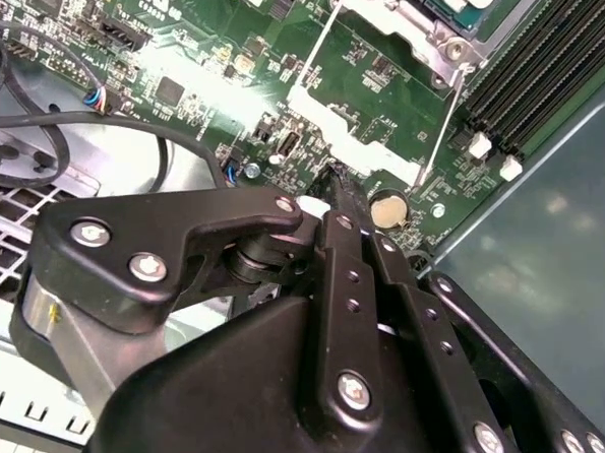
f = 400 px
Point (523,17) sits 16.5 cm from the camera.
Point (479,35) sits 16.9 cm from the camera.
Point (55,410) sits 18.7 cm from the camera.
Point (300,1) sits 16.6 cm from the camera.
